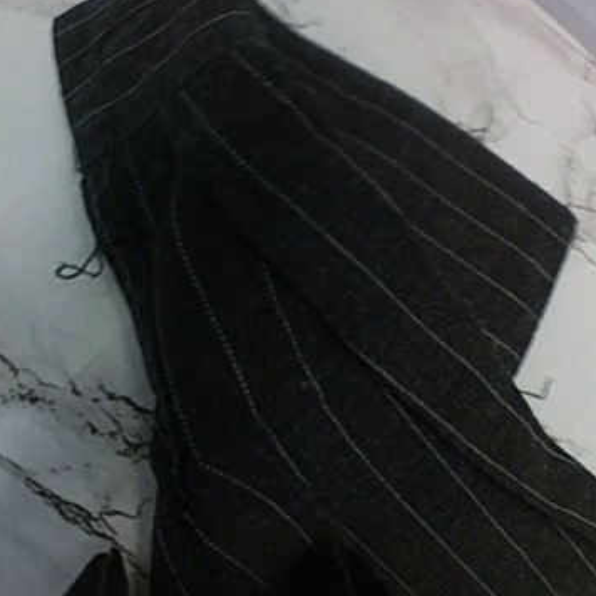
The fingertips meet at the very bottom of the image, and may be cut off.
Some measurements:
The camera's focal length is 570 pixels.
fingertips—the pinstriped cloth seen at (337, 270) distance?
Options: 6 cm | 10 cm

6 cm

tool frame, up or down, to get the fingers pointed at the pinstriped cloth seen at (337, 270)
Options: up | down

up

